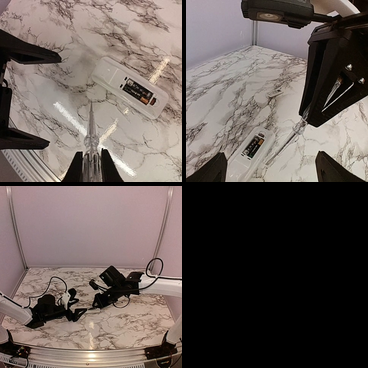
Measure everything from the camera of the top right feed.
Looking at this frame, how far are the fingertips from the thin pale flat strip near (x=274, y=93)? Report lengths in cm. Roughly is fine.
29 cm
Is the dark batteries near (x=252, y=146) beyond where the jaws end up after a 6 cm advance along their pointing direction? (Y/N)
Y
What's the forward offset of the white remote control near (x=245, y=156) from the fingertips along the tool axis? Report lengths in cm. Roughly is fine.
7 cm
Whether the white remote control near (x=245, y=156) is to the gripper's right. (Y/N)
N
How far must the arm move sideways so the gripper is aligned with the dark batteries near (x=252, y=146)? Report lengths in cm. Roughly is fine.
3 cm left
